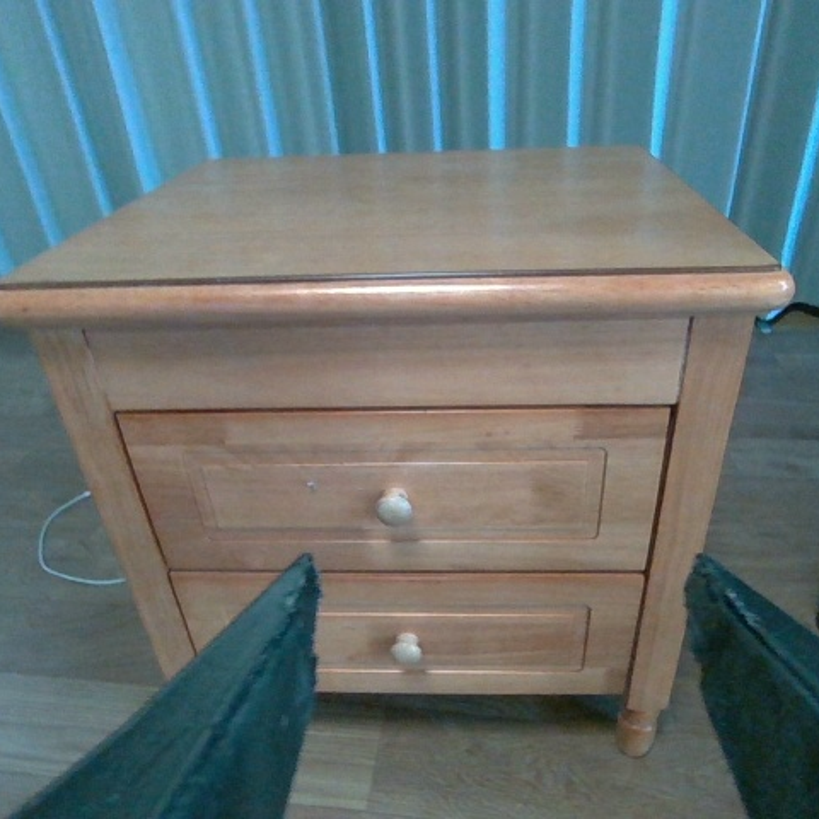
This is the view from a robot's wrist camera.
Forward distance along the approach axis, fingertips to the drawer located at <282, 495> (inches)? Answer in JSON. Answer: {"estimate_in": 12.5}
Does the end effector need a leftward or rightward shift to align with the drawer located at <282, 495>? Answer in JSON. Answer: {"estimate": "left"}
